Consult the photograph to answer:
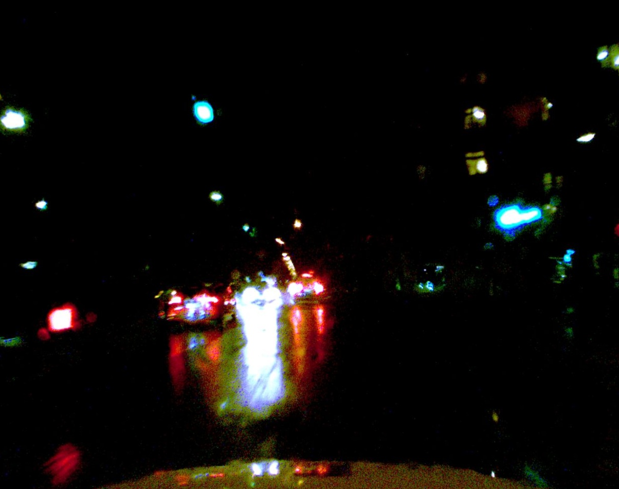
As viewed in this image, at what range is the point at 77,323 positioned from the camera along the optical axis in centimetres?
714

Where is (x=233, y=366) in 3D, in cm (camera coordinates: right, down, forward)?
(-124, 196, 795)

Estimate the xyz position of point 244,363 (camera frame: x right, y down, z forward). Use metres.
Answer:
(-1.09, 1.97, 8.21)

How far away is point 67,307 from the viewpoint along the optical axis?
6962 mm

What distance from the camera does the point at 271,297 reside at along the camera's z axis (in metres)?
36.8

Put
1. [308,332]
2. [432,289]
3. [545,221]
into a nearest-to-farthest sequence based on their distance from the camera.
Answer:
[308,332]
[545,221]
[432,289]

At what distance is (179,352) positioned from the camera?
52.8 ft

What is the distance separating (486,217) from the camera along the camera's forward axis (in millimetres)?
38736

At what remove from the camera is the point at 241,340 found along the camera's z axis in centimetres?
1050

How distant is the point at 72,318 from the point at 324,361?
13.0ft

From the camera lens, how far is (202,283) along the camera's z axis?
1639 centimetres

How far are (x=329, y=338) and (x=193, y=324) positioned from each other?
255 inches

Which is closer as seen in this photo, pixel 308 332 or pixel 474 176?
pixel 308 332

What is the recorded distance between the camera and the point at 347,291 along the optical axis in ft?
170

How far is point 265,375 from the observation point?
282 inches

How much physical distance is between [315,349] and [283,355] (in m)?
0.99

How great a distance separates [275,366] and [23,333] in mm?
3645

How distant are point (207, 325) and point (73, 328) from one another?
30.2ft

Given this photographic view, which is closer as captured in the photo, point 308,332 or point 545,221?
point 308,332

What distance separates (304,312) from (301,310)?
250 mm

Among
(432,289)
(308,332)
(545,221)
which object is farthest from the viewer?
(432,289)

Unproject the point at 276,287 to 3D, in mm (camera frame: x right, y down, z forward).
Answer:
(-2483, 3168, 36840)
